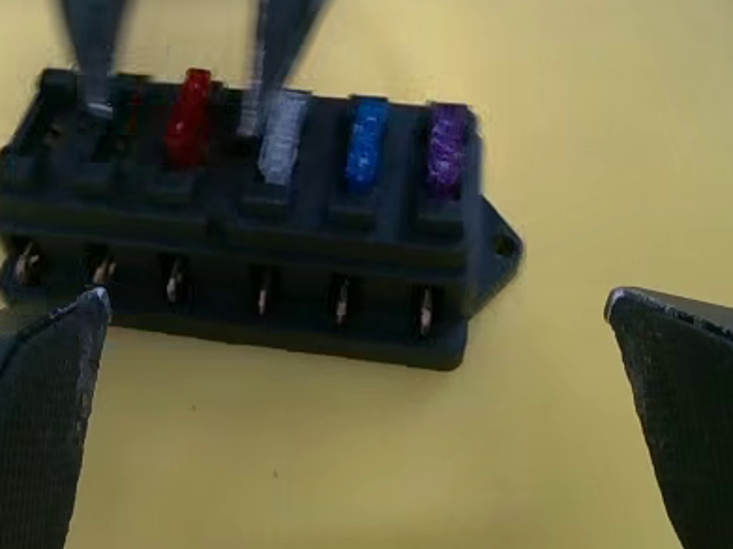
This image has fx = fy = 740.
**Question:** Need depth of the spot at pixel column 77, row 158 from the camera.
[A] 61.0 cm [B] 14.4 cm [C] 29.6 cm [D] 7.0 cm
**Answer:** B

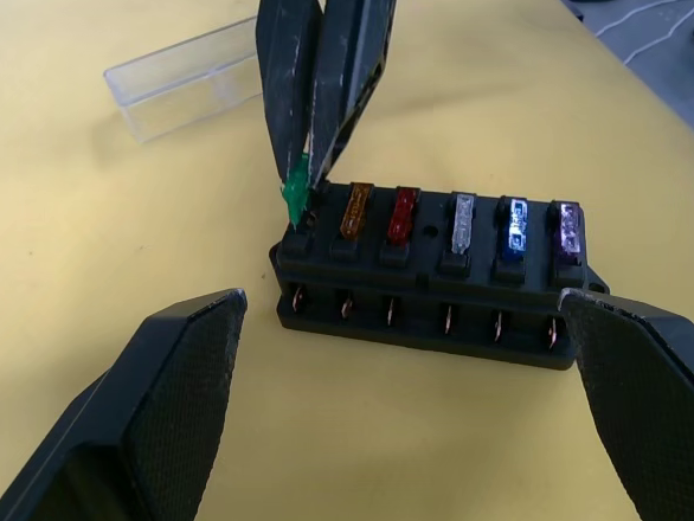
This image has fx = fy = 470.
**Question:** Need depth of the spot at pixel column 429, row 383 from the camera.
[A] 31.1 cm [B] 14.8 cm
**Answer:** B

